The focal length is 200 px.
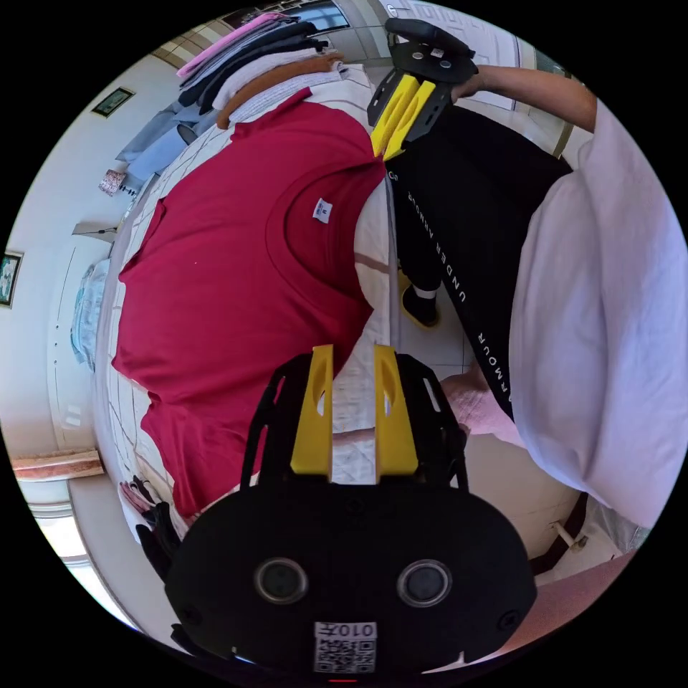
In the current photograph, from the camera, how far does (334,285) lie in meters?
0.179

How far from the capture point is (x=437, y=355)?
25.90 inches

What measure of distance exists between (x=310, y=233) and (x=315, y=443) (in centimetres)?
18.4

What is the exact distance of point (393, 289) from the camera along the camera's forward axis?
0.219 m

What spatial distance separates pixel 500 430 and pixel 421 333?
1.443 ft

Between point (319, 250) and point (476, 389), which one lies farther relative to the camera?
point (476, 389)

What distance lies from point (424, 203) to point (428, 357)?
0.525 metres

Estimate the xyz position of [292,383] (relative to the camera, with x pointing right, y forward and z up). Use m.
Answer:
(-0.026, 0.093, -0.016)

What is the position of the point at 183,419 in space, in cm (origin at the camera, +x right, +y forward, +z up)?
(-19.6, 18.6, -8.2)

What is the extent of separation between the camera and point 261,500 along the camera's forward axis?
46 mm

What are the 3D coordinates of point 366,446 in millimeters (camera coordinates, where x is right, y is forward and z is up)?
(19, 190, -96)

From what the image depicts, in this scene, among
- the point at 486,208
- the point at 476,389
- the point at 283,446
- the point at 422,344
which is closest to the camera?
the point at 283,446

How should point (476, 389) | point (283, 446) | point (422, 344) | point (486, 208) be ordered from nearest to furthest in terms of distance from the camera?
point (283, 446)
point (486, 208)
point (476, 389)
point (422, 344)

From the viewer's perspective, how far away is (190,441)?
183mm

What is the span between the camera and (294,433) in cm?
7.2

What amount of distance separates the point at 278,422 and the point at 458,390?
1.288 ft

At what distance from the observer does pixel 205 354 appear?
18.6cm

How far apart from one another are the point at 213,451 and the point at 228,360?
0.350 feet

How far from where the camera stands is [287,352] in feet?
0.578

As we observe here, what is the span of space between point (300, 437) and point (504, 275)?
23.7 cm

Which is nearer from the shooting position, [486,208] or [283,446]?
[283,446]

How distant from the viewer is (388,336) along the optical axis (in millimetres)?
214

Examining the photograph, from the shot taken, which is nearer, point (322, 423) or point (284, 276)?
point (322, 423)
